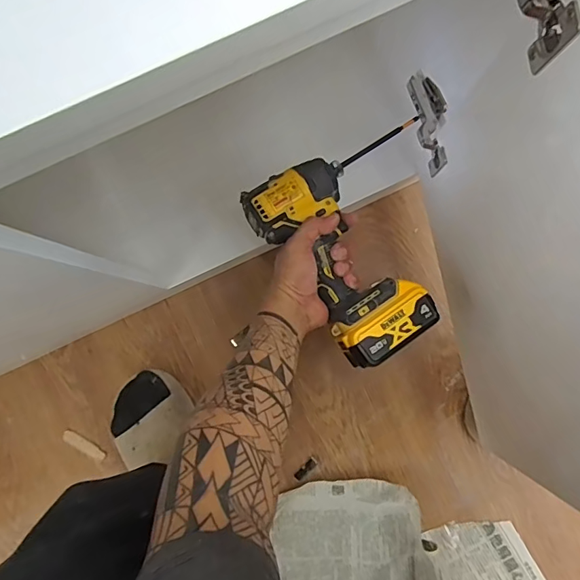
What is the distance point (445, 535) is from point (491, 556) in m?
0.076

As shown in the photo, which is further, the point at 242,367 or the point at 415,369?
the point at 415,369

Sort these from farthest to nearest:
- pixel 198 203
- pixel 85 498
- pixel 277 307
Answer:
1. pixel 198 203
2. pixel 277 307
3. pixel 85 498

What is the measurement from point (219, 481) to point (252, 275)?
0.444 metres

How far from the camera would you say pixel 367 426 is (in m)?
0.741

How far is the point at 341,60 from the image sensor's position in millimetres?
675

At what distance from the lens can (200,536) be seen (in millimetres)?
290

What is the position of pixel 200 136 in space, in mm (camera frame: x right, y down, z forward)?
(-126, -217, 667)

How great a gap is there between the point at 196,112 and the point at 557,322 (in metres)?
0.516

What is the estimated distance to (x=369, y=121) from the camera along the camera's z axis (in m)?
0.713

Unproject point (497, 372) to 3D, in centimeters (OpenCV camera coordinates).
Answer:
(24.6, 9.8, 56.0)

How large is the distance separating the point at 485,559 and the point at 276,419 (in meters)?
0.533

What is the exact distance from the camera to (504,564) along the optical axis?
2.369ft

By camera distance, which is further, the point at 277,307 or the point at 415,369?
the point at 415,369

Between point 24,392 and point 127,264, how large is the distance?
0.276 m

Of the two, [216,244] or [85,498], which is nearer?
[85,498]

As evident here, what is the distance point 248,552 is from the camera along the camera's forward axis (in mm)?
283

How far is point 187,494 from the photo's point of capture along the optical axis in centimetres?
32.5

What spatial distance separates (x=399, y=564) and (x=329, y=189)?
1.867 feet

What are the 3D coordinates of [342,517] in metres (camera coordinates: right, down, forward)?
(0.081, 0.349, 0.726)

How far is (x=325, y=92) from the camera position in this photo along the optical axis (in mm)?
693

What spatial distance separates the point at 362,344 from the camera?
0.518 meters

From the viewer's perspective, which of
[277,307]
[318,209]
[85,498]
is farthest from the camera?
[318,209]
